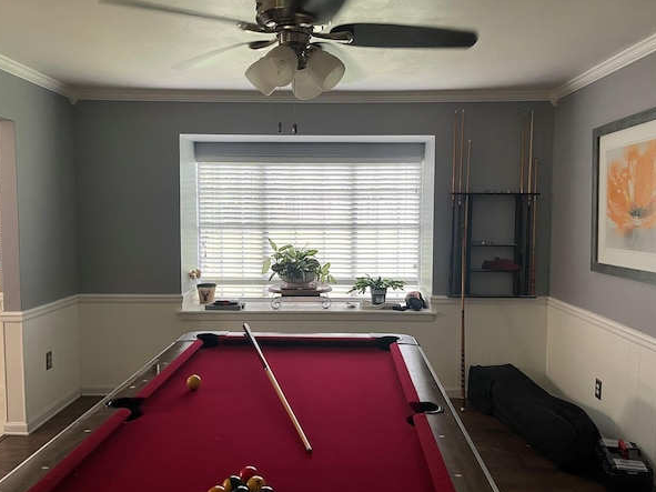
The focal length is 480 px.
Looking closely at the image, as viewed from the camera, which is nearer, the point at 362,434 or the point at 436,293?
the point at 362,434

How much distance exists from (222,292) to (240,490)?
344 centimetres

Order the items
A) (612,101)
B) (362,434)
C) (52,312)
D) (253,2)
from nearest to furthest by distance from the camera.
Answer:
(362,434)
(253,2)
(612,101)
(52,312)

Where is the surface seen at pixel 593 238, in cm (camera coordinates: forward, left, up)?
(317, -173, 5)

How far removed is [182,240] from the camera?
13.0 ft

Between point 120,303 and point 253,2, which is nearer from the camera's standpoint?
point 253,2

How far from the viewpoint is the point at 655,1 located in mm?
2175

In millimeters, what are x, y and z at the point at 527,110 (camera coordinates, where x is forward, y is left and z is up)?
(3821, -1571, 1065)

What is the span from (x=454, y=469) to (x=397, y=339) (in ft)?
4.33

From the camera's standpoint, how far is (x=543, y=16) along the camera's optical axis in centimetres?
233

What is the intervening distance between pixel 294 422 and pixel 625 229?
2.34 meters

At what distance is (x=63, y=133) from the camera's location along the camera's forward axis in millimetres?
3713

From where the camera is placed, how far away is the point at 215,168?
4.37m

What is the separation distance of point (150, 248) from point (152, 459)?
109 inches

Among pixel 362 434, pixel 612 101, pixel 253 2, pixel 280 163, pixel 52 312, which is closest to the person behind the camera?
pixel 362 434

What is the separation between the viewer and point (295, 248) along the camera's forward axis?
14.5ft

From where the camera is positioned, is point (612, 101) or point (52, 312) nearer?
point (612, 101)

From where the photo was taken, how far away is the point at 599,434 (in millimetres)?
2857

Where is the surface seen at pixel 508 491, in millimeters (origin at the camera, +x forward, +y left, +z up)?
(2622, -978, -1327)

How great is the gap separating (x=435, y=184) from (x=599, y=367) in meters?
1.72

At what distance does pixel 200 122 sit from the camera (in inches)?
153

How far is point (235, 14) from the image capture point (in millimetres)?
2318

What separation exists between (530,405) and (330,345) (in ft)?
4.77
